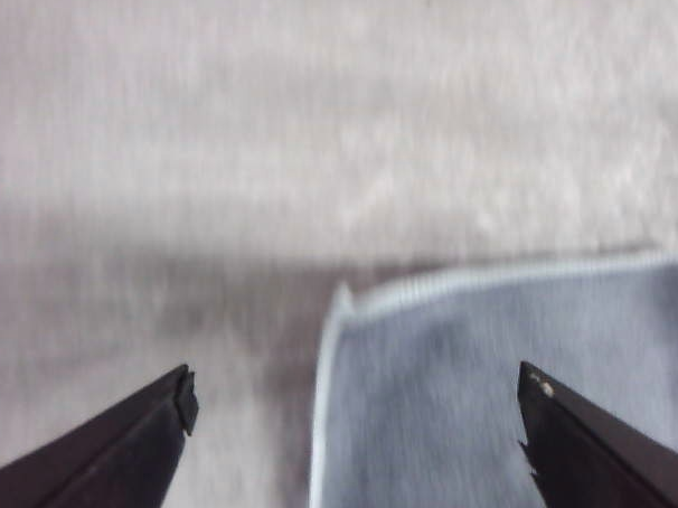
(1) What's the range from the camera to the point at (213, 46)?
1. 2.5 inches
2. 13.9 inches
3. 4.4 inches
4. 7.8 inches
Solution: 4. 7.8 inches
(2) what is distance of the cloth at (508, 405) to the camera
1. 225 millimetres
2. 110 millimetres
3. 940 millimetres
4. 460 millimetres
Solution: 1. 225 millimetres
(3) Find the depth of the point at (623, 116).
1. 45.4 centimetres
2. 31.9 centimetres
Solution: 2. 31.9 centimetres
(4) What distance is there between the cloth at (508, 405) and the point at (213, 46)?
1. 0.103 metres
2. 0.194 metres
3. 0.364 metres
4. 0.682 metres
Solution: 2. 0.194 metres
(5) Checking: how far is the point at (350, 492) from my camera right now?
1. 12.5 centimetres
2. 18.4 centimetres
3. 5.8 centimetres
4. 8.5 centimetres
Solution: 2. 18.4 centimetres
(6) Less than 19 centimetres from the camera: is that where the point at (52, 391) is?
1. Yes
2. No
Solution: 1. Yes
